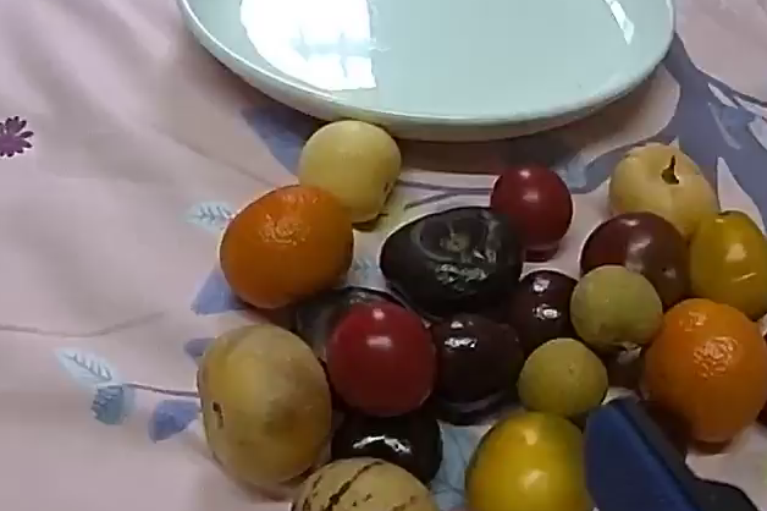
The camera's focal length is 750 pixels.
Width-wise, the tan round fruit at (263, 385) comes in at 36 mm.
